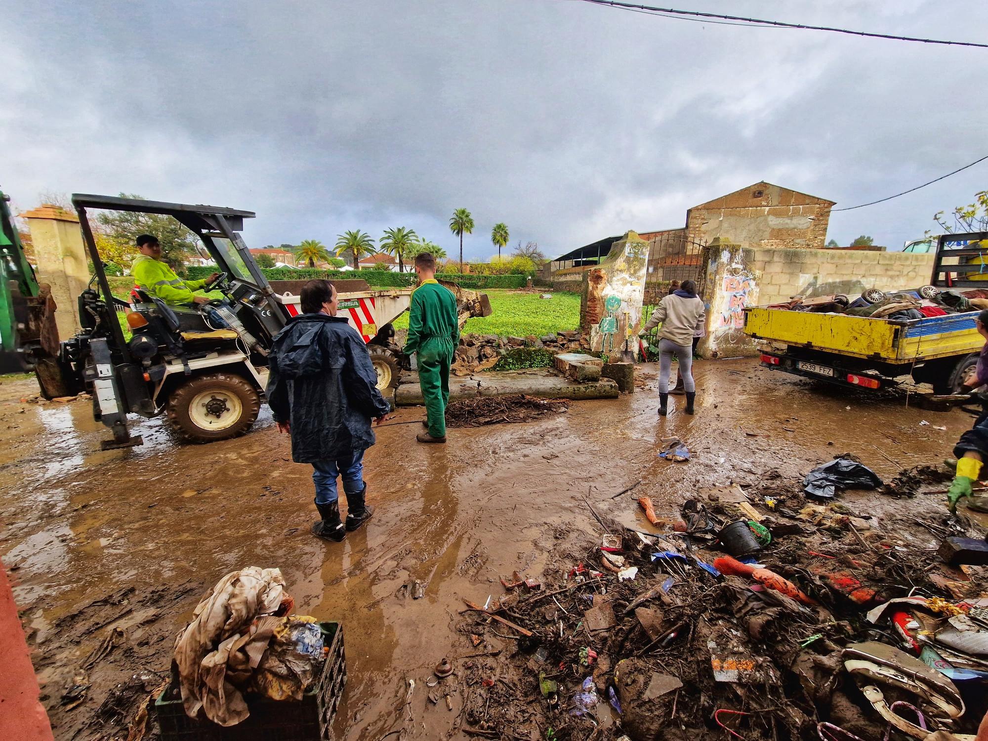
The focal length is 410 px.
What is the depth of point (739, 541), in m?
2.814
